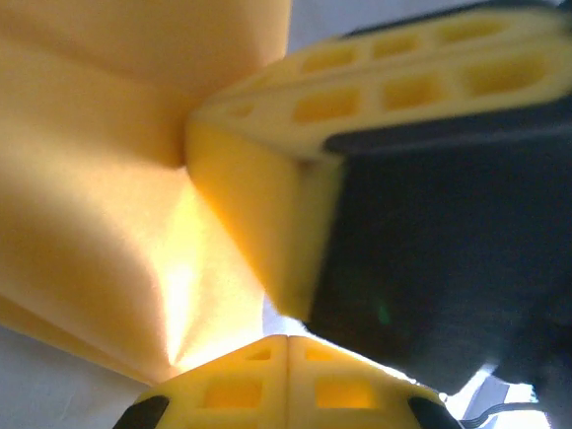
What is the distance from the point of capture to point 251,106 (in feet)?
0.22

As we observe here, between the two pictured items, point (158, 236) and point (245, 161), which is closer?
point (245, 161)

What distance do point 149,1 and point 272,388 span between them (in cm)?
6.9

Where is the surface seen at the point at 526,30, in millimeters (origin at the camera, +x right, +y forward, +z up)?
(38, 61, 29)

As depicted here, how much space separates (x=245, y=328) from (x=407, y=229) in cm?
7.2

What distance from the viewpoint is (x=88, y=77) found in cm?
6.0

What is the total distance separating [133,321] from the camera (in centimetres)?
7.9

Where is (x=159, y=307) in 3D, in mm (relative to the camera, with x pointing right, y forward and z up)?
(-27, 83, -20)

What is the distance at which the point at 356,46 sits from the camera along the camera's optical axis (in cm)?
7.6

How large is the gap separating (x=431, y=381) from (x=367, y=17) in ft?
0.33

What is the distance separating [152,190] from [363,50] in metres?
0.05

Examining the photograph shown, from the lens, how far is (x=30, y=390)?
6.6 cm

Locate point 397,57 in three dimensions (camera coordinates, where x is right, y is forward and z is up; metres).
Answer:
(0.019, 0.067, 0.027)

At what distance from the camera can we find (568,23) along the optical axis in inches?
2.34

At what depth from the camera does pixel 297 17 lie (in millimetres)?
93

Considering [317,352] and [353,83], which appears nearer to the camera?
[353,83]

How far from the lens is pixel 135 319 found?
79 millimetres

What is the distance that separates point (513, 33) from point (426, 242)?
0.128 feet

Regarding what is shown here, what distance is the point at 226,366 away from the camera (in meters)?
0.07

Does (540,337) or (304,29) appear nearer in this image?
(540,337)
